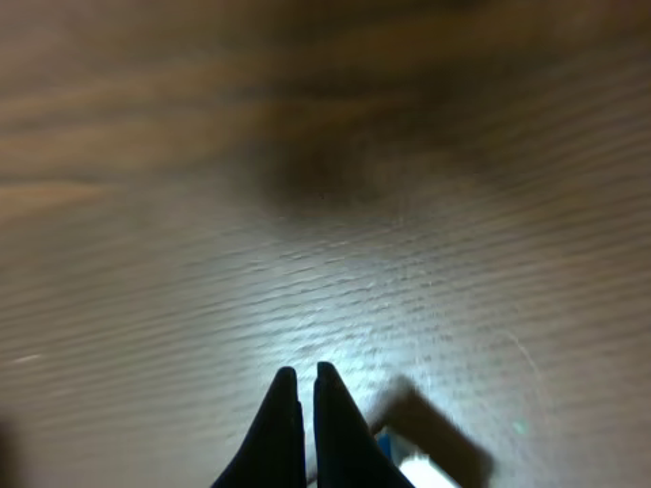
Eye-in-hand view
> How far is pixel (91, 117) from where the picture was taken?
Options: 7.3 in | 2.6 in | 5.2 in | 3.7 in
5.2 in
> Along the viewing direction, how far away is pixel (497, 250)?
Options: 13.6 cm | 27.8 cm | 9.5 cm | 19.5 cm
13.6 cm
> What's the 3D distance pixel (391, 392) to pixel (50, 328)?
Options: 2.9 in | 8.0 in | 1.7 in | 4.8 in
4.8 in
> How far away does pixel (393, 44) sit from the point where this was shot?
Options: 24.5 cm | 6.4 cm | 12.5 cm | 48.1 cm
12.5 cm
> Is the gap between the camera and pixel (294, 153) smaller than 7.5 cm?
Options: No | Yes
No
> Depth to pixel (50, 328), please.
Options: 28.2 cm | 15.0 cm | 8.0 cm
15.0 cm
